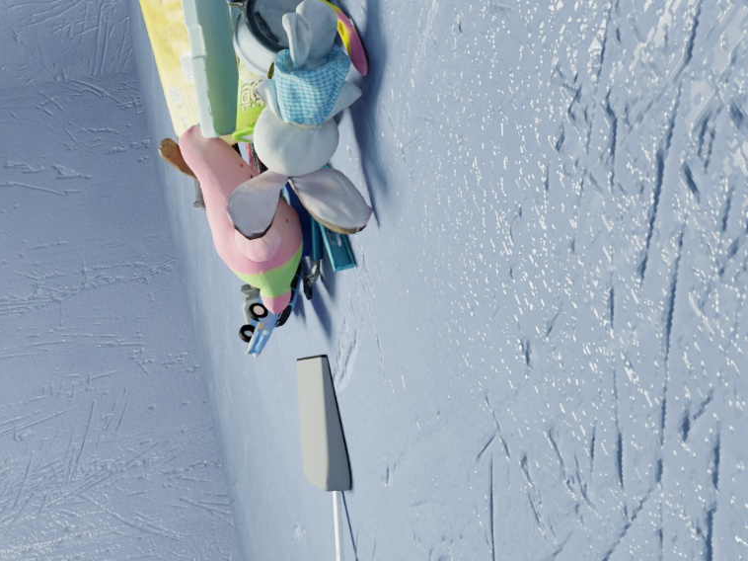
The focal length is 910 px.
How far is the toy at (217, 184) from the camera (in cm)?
100.2
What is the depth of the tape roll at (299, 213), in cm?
109.8
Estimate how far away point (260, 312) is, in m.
1.07
